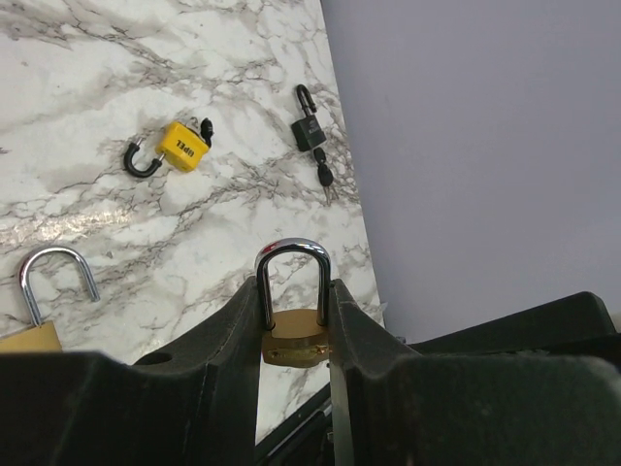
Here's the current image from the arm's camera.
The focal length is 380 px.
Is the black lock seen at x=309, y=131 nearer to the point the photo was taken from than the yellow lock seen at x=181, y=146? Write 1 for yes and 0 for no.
0
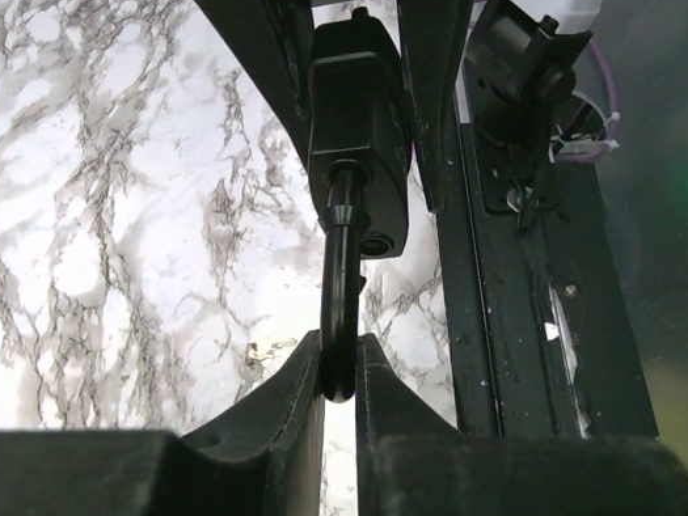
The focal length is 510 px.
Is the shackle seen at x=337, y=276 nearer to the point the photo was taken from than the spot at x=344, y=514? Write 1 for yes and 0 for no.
1
